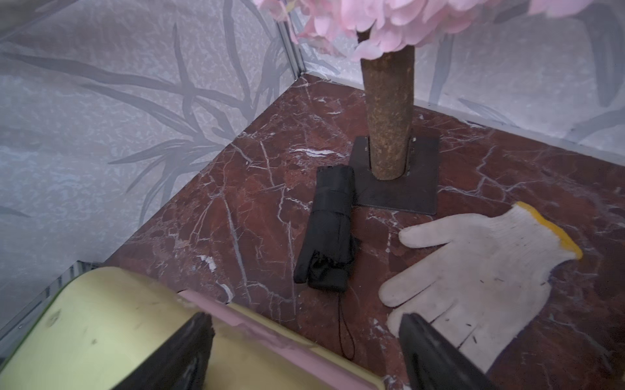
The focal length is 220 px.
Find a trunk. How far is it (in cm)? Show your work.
Pixel: (389, 111)
Edge pixels: (367, 113), (412, 113)
Size in pixels = 412 - 367 = 45 px
Actual size: about 5.3 cm
Distance from the camera = focal length * actual size / size in pixels = 220 * 5.3 / 45 = 25.9 cm
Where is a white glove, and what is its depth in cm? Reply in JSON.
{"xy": [480, 269], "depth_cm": 26.4}
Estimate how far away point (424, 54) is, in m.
0.39
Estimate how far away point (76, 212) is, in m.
0.47
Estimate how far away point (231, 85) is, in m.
0.56
